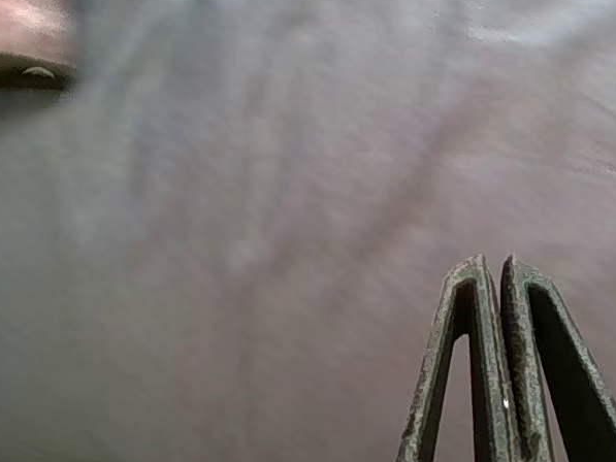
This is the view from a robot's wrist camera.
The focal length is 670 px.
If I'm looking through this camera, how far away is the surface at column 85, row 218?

about 314 mm

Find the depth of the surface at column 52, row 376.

about 298 mm

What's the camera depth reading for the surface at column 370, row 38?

about 333 mm

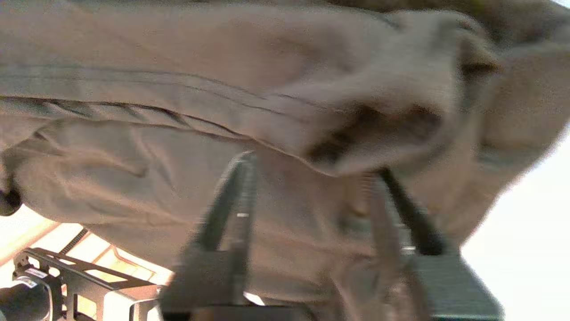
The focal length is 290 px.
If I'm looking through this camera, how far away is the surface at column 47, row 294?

about 436 mm

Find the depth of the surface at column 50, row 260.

about 447 mm

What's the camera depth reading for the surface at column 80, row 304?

about 445 mm

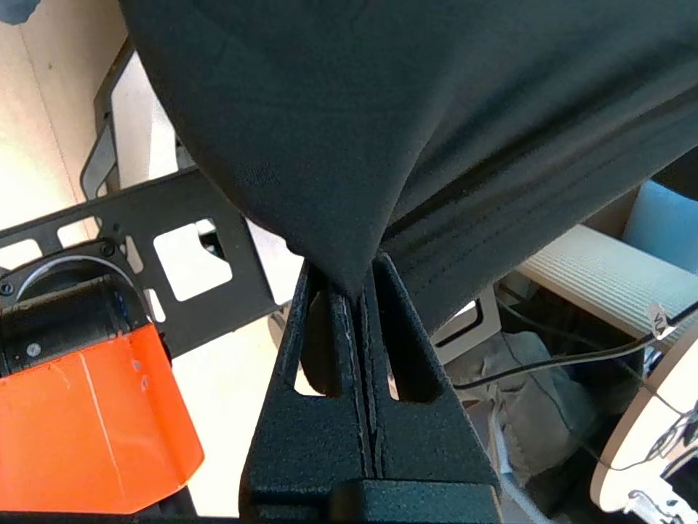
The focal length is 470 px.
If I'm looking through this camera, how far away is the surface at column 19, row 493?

about 174 mm

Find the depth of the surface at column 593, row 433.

about 1134 mm

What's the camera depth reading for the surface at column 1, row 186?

about 819 mm

